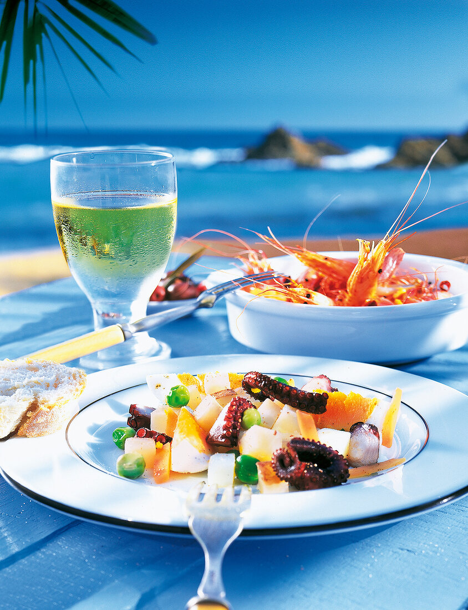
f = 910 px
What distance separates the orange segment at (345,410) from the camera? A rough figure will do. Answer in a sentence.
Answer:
The orange segment at (345,410) is at a depth of 0.51 m.
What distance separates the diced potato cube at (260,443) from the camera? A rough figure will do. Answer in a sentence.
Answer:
The diced potato cube at (260,443) is at a depth of 0.47 m.
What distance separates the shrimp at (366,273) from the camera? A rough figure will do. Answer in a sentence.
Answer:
The shrimp at (366,273) is at a depth of 0.73 m.
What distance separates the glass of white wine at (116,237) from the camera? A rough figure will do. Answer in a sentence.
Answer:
The glass of white wine at (116,237) is at a depth of 0.65 m.
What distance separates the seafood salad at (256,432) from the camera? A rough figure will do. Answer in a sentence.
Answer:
The seafood salad at (256,432) is at a depth of 0.47 m.
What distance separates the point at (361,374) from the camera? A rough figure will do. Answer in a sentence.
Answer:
The point at (361,374) is at a depth of 0.57 m.
